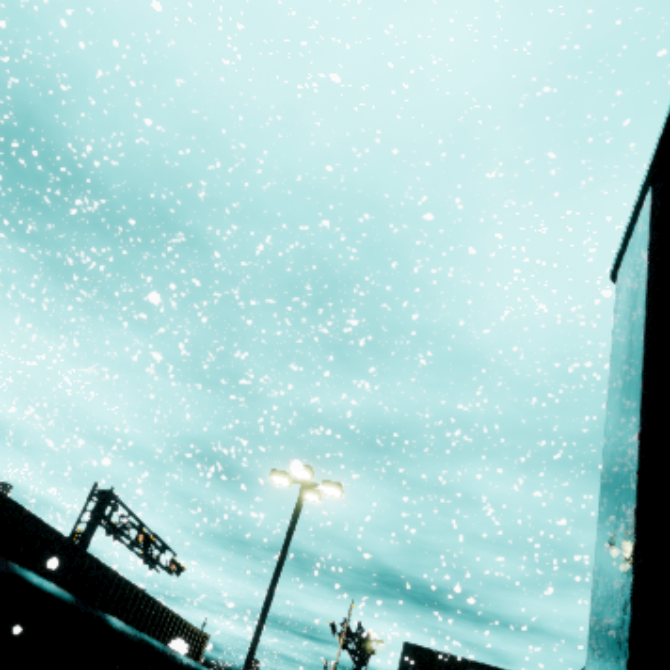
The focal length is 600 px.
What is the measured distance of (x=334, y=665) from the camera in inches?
756

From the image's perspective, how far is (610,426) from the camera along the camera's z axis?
423 centimetres

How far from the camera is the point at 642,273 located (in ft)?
14.0

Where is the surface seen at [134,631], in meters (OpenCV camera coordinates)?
(-0.31, 0.46, 0.85)

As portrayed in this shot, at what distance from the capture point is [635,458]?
3370 mm

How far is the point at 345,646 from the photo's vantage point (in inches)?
1218

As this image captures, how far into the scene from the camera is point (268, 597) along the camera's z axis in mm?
16984

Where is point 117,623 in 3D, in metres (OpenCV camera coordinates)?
(-0.32, 0.42, 0.80)

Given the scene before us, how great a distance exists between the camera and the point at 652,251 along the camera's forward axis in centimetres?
421

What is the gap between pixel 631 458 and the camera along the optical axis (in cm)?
345

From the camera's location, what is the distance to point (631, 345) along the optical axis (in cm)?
412
